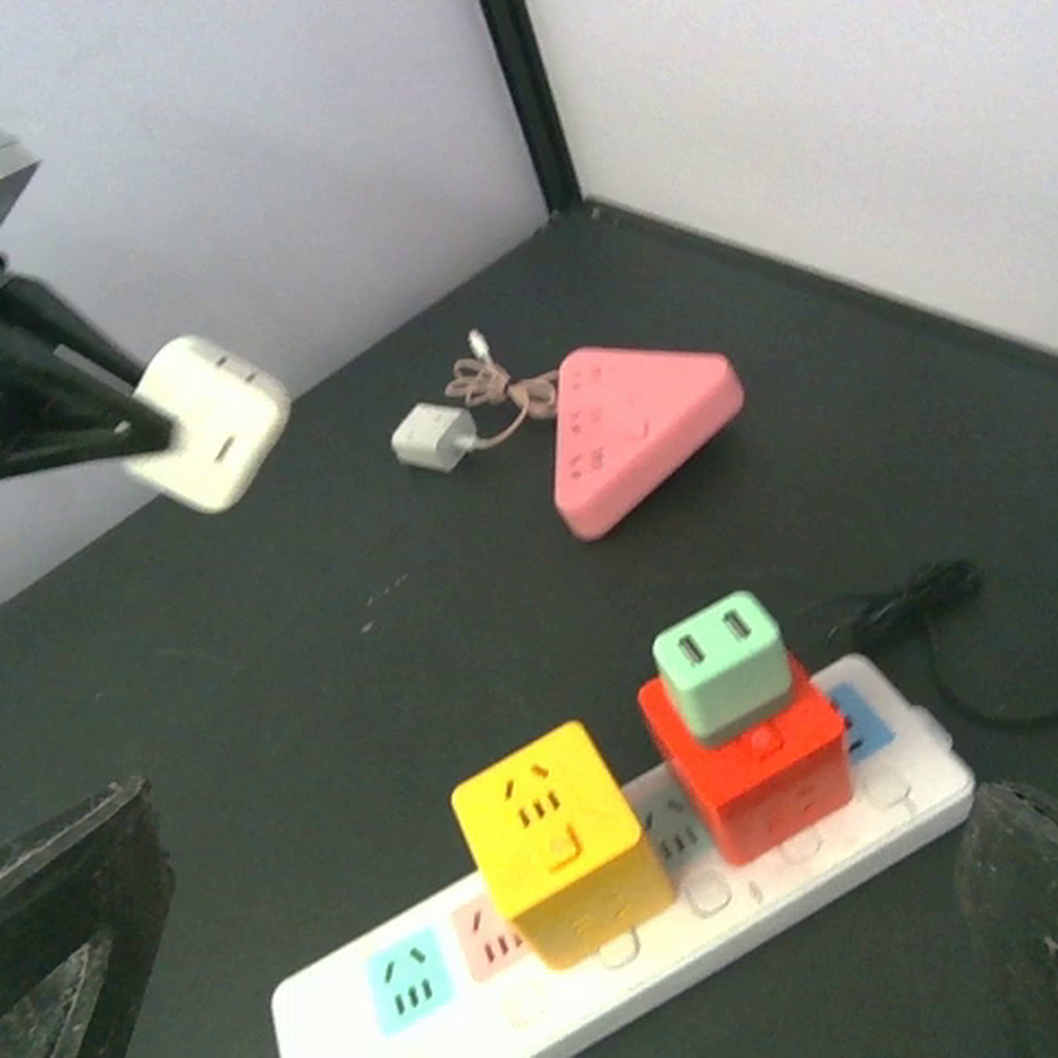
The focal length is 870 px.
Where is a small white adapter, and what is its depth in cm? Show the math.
Position in the image: (228, 408)
Opposite edges: (161, 490), (237, 360)
Size in pixels = sqrt((237 - 161)^2 + (490 - 360)^2) = 151 px
Real size ≈ 6.4 cm
Distance = focal length * real size / size in pixels = 870 * 6.4 / 151 = 36.9 cm
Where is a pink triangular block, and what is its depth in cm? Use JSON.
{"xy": [640, 408], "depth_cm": 53.3}
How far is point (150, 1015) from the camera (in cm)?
41.1
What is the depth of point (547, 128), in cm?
81.6
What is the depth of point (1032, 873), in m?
0.080
